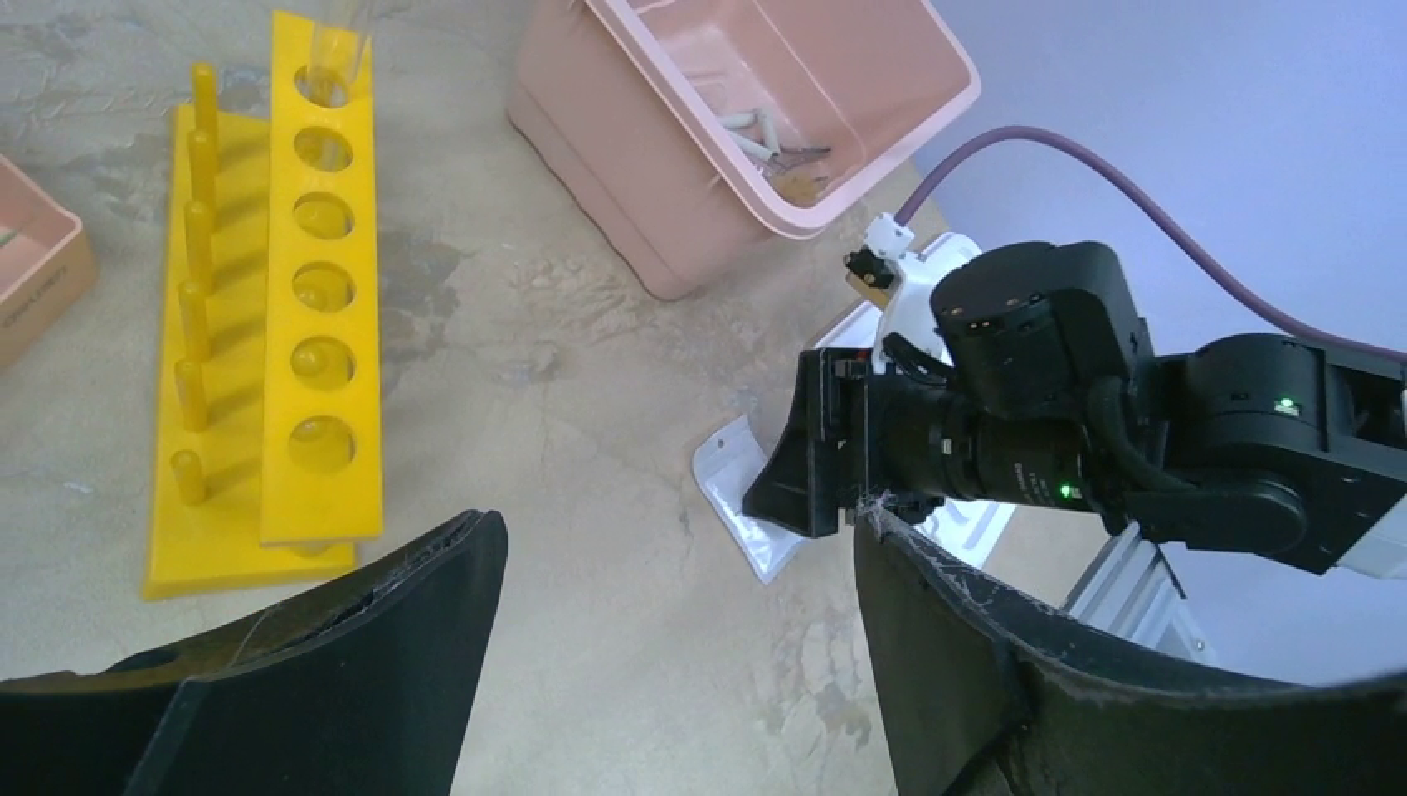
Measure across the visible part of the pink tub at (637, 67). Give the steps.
Actual size ~ 23.3 cm
Edges: (538, 149), (915, 149)
Apparent size = 915 - 538 = 377 px
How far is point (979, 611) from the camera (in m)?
0.089
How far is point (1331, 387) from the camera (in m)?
0.256
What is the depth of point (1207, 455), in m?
0.257
